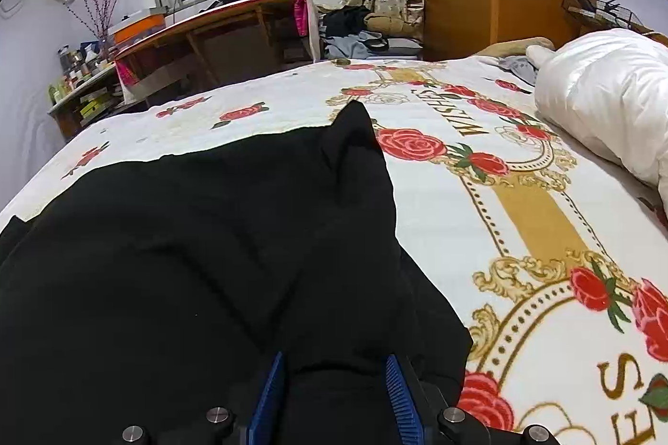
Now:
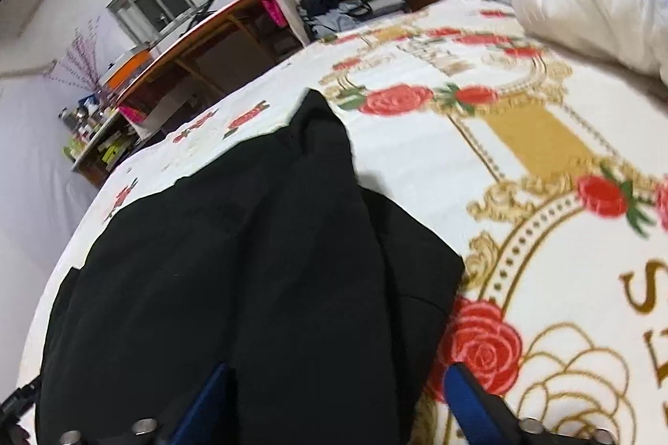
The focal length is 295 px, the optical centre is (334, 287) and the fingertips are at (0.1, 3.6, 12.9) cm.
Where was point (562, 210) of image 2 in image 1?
[557, 296]
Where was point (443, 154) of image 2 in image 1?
[453, 214]
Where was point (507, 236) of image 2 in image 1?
[508, 312]
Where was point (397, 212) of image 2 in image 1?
[414, 265]
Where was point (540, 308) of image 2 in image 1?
[531, 386]
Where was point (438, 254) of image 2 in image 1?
[456, 328]
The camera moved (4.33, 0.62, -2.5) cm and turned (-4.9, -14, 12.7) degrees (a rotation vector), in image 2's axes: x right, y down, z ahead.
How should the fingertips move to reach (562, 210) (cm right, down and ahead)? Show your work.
Match in image 1: (557, 296)
Lens distortion: too large to triangulate
Depth by eye ≈ 15.5 cm
Right of the camera ≈ 16.0 cm
Down from the camera ≈ -5.5 cm
From the fingertips = (right, down, depth) - fingertips = (16.0, -5.5, 15.5) - (0.1, 3.6, 12.9) = (15.9, -9.1, 2.6) cm
Would the fingertips close on that exact spot? no
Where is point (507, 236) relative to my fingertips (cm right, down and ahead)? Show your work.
Match in image 1: (508, 312)
Lens distortion: large, but it mostly cancels out here
Without the rotation = (508, 312) rotated by (4.9, 14, -12.7) degrees = (623, 233)
Parallax in x = 623 - 507 = 116 px
Pixels from centre = 623 - 334 = 289 px
Depth = (focal length · move right - pixels from centre · move ahead) / parallax = (295 · 4.33 - 289 · (-2.5)) / 116 = (1277.35 - (-722.5)) / 116 = 1999.85 / 116 = 17.2 cm
Right of the camera ≈ 11.7 cm
Down from the camera ≈ -3.5 cm
From the fingertips = (right, down, depth) - fingertips = (11.7, -3.5, 17.2) - (0.1, 3.6, 12.9) = (11.6, -7.1, 4.3) cm
Would the fingertips close on that exact spot? no
